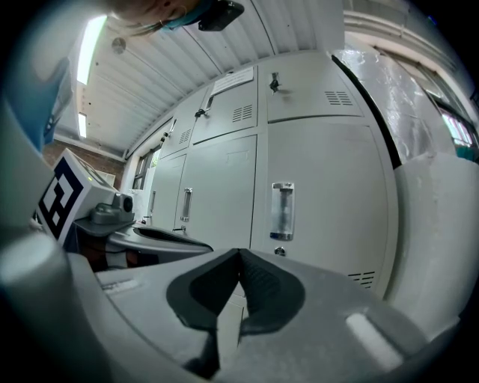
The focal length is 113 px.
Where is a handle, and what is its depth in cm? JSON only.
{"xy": [282, 211], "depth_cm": 22.1}
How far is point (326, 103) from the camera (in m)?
0.21
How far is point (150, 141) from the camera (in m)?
2.30
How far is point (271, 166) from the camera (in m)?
0.25
